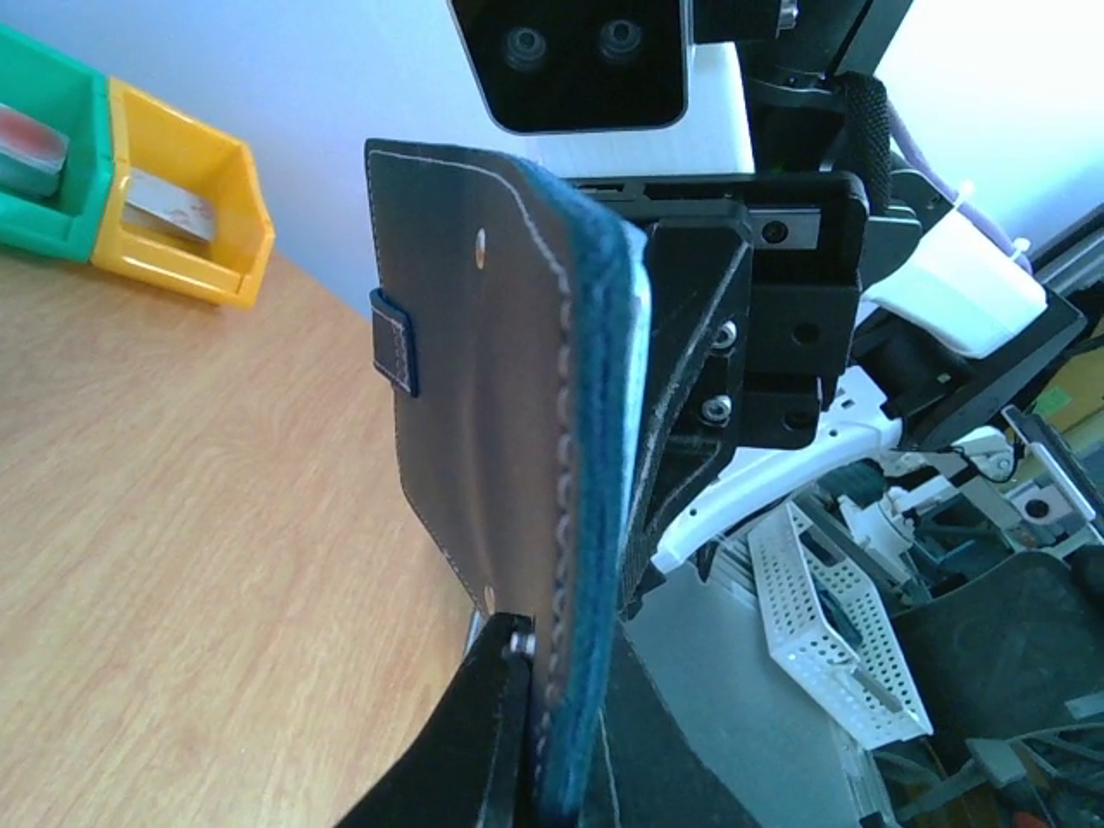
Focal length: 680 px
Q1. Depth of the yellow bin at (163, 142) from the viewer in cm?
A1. 58.7 cm.

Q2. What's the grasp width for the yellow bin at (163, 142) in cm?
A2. 11.8 cm.

